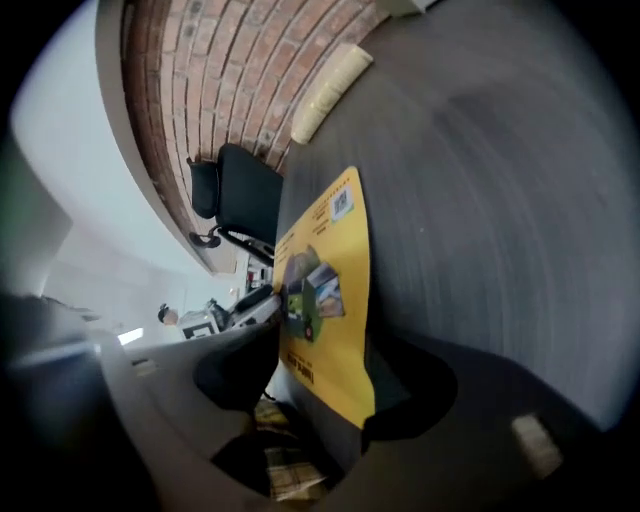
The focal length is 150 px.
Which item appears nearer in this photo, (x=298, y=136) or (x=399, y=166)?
(x=399, y=166)

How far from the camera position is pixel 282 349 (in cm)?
24.2

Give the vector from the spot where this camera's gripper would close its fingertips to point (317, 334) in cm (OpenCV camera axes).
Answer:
(0.1, 3.8, 4.9)

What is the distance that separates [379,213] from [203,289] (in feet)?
15.14

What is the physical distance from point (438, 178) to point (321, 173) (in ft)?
0.58

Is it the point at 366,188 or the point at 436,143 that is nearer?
the point at 436,143

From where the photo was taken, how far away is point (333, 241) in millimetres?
157

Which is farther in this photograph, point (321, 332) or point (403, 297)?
point (321, 332)

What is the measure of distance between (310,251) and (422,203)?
0.474ft

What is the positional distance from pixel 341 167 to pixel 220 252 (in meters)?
2.22

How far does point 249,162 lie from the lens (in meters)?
0.48

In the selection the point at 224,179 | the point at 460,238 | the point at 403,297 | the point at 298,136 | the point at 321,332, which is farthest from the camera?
the point at 224,179

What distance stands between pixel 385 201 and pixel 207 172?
70.3cm

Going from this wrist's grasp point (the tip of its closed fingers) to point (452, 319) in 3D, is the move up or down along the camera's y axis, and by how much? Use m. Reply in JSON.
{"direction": "up", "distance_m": 0.019}

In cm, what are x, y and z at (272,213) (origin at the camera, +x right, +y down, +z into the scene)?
(-23.8, -18.6, 68.6)

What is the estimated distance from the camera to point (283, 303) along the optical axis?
0.27 m

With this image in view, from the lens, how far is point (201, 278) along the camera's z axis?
3312mm

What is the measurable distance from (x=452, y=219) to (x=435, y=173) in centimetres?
3.3

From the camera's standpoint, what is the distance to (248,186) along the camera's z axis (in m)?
0.57

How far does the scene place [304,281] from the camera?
0.20 meters

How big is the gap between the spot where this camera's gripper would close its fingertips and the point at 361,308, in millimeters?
39

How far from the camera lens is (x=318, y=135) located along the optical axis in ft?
0.86

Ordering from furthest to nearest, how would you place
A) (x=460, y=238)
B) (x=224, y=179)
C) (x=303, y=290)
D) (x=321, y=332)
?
(x=224, y=179) > (x=303, y=290) > (x=321, y=332) > (x=460, y=238)

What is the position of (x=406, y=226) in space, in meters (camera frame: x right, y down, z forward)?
(0.055, -0.017, 0.091)

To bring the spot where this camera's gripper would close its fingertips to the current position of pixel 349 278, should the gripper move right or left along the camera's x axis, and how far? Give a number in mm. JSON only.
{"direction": "right", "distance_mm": 30}

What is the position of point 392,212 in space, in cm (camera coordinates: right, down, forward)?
(5.1, -2.9, 10.2)

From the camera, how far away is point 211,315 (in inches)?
8.03
